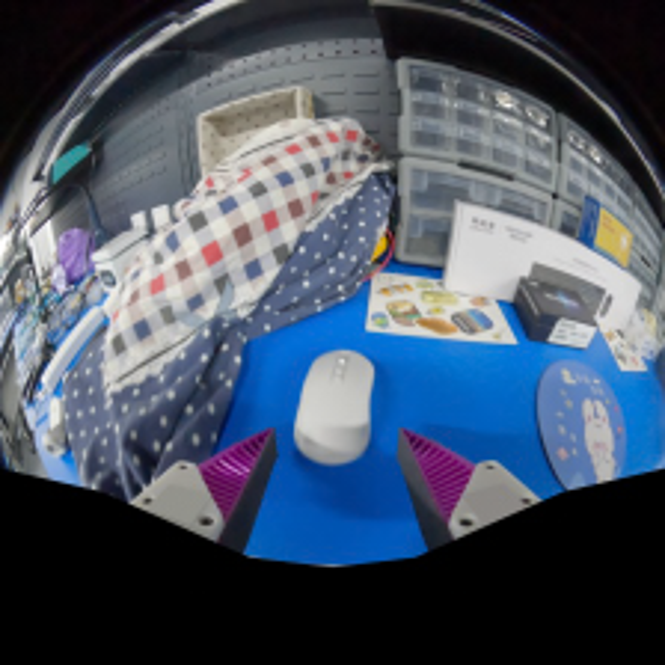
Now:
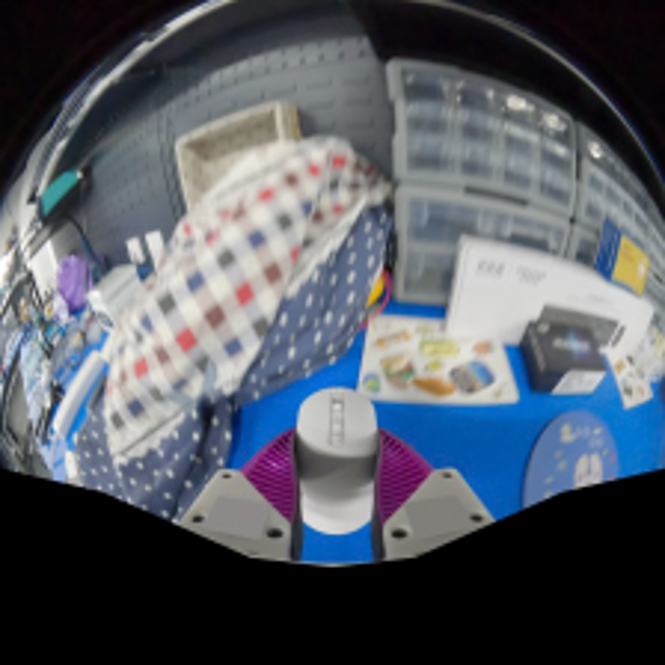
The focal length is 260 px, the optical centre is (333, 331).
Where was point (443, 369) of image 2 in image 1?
[445, 313]
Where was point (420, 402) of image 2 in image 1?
[425, 336]
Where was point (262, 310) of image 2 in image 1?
[284, 239]
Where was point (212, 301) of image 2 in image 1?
[241, 222]
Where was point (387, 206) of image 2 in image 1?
[391, 176]
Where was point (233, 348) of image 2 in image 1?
[253, 271]
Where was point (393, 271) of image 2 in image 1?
[395, 234]
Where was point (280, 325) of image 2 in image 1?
[298, 254]
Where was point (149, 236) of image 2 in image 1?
[156, 210]
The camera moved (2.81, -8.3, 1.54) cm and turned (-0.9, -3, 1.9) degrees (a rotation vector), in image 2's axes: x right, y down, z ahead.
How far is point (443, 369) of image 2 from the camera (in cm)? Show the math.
In image 1: (445, 313)
Lens distortion: too large to triangulate
Estimated depth ≈ 30.9 cm
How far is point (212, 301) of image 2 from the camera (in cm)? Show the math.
In image 1: (241, 222)
Lens distortion: too large to triangulate
Estimated depth ≈ 22.2 cm
